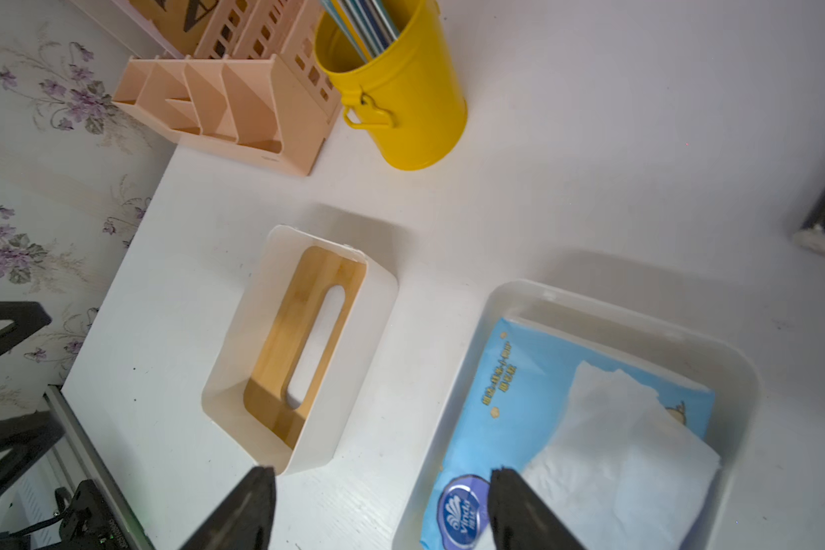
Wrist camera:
The blue pack at (513, 410) or the yellow pencil cup at (400, 92) — which is the hand nearer to?
A: the blue pack
B: the yellow pencil cup
A: the blue pack
